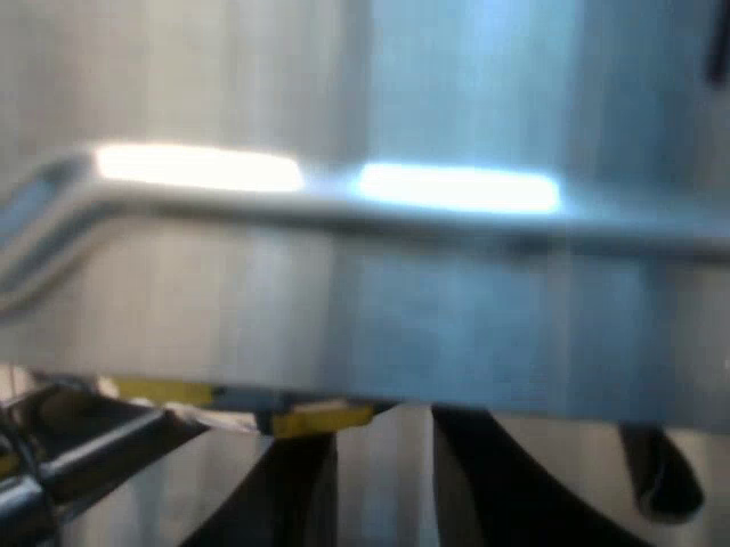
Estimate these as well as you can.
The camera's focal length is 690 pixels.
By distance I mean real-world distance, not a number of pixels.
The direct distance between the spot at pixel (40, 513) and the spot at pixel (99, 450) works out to 0.025 m.
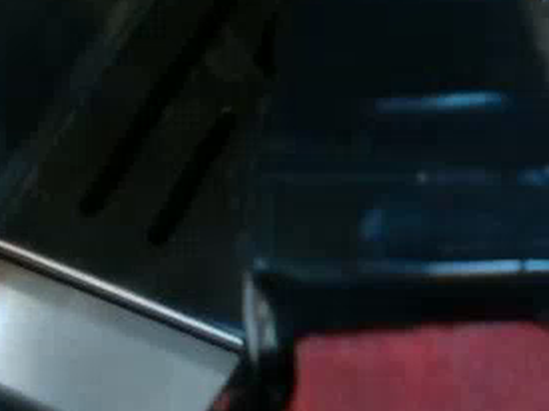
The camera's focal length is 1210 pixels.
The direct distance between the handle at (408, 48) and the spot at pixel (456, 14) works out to 0.006 m.
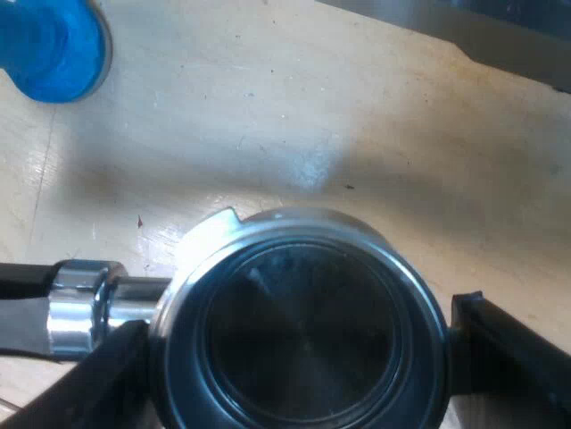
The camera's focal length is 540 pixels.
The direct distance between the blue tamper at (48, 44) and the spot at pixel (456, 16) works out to 0.162 m.
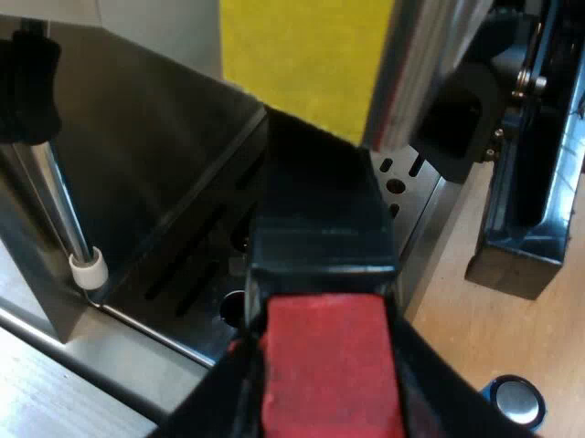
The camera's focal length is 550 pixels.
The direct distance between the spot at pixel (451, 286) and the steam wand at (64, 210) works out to 0.237 m.
